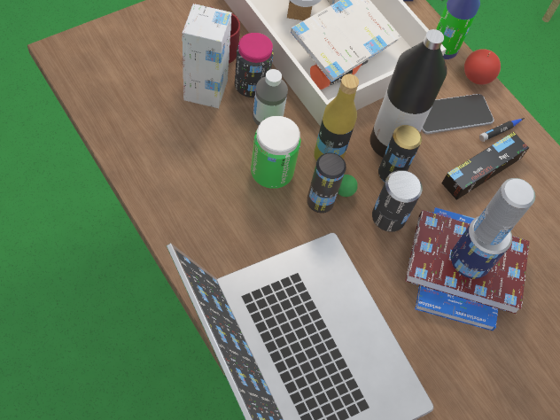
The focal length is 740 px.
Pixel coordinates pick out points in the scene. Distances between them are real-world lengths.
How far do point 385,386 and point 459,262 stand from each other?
0.822ft

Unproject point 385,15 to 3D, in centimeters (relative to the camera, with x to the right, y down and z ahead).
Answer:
(23.5, -43.2, 163.8)

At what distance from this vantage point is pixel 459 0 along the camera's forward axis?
1474 mm

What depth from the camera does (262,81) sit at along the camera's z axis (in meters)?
1.394

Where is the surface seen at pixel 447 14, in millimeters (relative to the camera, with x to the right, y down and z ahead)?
(343, -401, 1515)

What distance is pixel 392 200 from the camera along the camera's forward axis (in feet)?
4.236

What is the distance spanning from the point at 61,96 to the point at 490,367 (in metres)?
0.957

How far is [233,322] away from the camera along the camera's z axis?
1.219 metres

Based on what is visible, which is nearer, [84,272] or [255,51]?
[255,51]

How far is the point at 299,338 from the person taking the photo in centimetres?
125.6

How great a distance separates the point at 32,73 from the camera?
8.173ft

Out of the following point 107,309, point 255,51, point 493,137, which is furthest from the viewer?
point 107,309

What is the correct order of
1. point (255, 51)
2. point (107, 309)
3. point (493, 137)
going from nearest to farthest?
point (255, 51)
point (493, 137)
point (107, 309)

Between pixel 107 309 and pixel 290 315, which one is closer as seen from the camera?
pixel 290 315

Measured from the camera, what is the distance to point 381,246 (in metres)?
1.370

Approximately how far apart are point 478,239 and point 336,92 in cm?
47.5

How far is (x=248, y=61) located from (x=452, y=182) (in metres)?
0.454

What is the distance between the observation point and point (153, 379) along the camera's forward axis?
203.9 cm

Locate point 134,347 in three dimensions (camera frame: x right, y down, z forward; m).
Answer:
(-0.410, 0.388, 2.076)

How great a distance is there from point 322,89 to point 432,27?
32.0cm

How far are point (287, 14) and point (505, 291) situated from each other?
749mm

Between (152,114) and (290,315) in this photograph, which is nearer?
(290,315)

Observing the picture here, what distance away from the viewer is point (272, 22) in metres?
1.604
